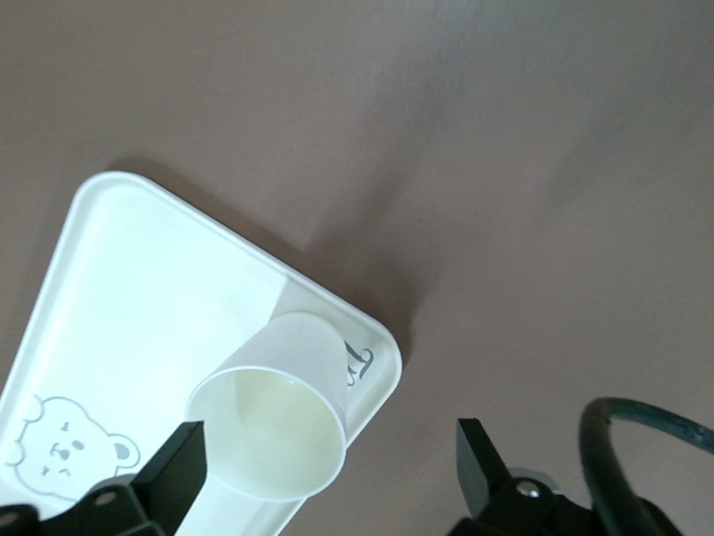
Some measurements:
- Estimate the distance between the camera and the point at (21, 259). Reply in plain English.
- Close to 281 mm.
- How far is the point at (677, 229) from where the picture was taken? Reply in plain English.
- It's 231 mm away.
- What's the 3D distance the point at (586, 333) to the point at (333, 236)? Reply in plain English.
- Somewhere around 161 mm.
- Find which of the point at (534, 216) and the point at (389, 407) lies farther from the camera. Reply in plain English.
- the point at (389, 407)
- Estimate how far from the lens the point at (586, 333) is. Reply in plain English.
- Depth: 256 mm.
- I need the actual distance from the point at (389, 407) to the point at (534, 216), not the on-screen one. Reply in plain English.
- It comes to 151 mm.
